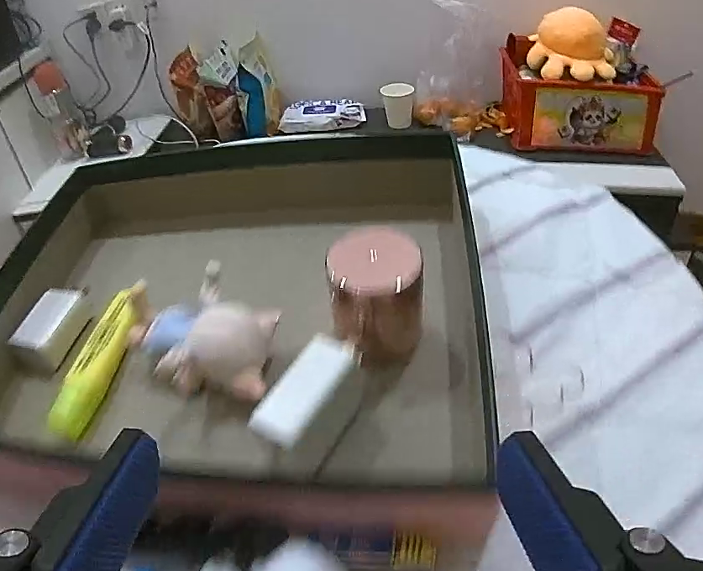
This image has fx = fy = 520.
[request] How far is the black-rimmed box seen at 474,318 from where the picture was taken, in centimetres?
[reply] roughly 22.1 centimetres
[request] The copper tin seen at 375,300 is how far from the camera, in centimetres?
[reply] roughly 22.9 centimetres
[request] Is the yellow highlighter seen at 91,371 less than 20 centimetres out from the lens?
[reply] no
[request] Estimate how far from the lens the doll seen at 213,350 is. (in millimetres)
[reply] roughly 236 millimetres
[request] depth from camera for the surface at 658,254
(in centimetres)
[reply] roughly 29.9 centimetres
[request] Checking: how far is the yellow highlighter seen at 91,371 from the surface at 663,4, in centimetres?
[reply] roughly 133.0 centimetres
